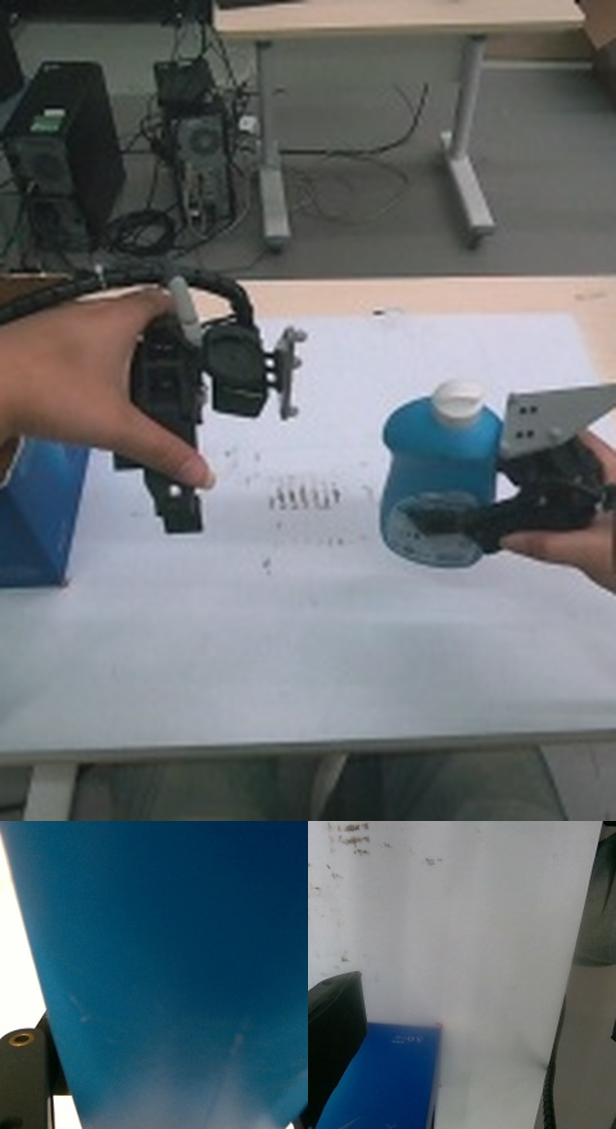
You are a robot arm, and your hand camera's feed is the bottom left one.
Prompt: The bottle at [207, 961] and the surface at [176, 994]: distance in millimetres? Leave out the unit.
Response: 8

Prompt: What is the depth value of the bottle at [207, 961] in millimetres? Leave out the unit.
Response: 43

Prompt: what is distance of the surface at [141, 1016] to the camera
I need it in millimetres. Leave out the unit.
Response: 50

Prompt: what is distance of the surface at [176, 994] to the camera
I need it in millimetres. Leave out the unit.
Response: 47

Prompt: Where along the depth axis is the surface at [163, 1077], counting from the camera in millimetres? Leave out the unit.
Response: 61

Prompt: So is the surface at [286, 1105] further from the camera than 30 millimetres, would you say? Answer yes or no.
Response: Yes

